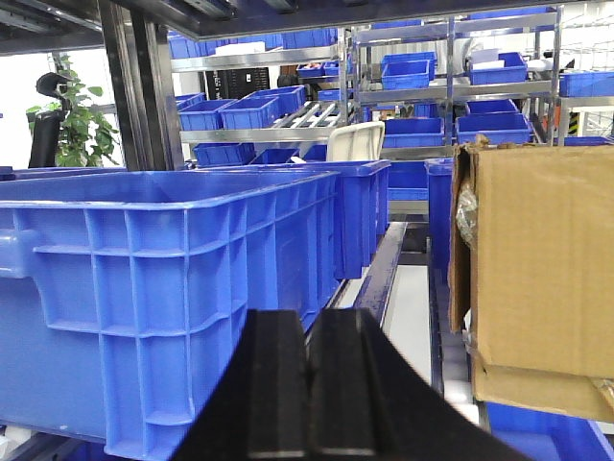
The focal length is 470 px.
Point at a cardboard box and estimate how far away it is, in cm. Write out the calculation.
Position in the image: (533, 280)
Edges: (531, 147), (531, 407)
Apparent size = 407 - 147 = 260 px
Real size ≈ 18.6 cm
Distance = focal length * real size / apparent size = 470 * 18.6 / 260 = 33.6 cm
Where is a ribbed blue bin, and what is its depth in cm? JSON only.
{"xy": [132, 273], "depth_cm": 26.8}
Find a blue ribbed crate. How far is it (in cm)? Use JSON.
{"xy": [502, 129], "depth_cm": 283.1}
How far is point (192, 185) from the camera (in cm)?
71.2
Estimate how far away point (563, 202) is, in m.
0.313
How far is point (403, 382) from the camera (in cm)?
8.5
